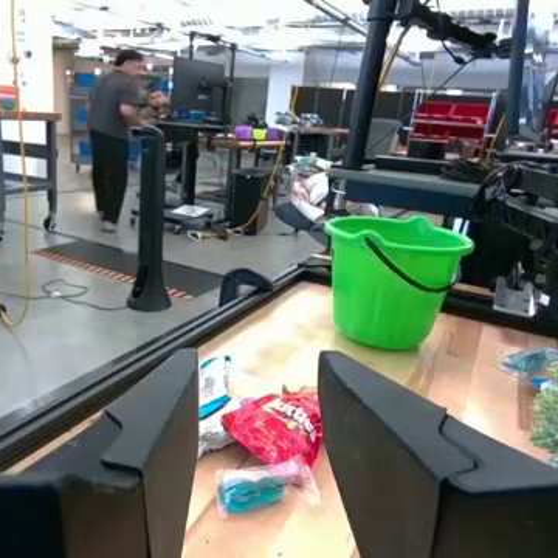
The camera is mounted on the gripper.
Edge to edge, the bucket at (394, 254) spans 13.1 cm.
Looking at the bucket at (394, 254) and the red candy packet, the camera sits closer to the red candy packet.
